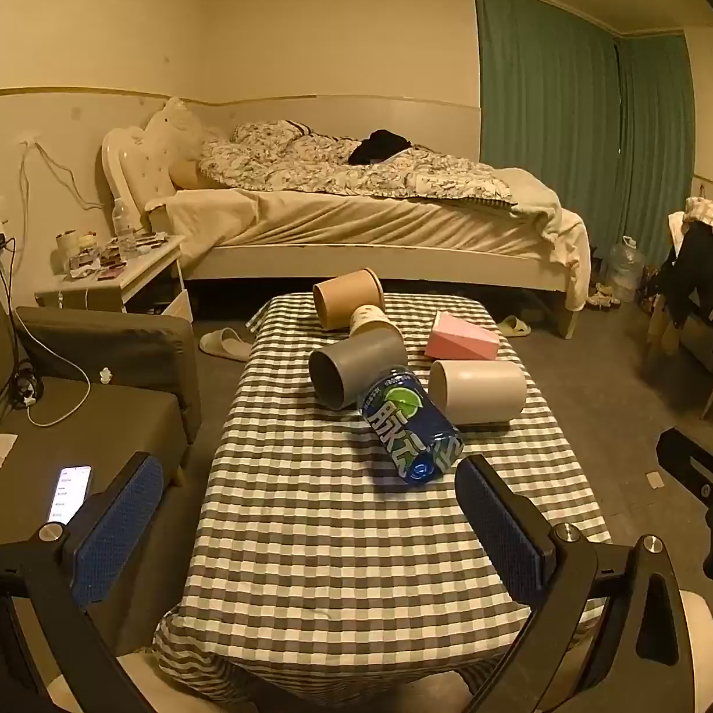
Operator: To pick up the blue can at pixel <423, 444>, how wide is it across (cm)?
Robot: 5.9cm.
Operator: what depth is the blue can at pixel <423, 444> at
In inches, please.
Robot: 11.0in.
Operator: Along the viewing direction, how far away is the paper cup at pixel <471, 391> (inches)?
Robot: 13.2in.
